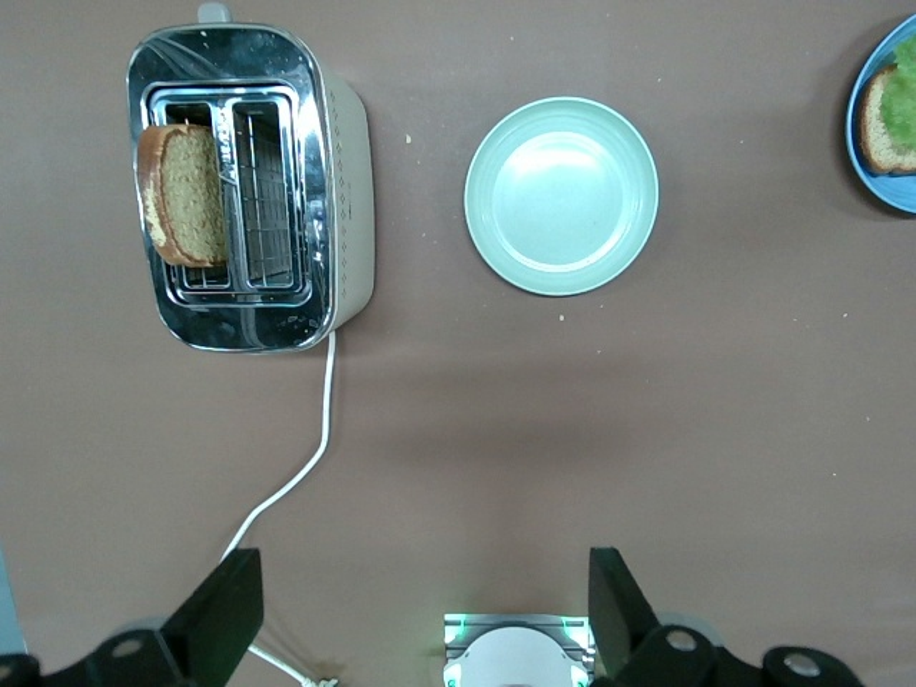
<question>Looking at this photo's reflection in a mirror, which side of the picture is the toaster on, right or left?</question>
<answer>right</answer>
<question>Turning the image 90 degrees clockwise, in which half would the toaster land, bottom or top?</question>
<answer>top</answer>
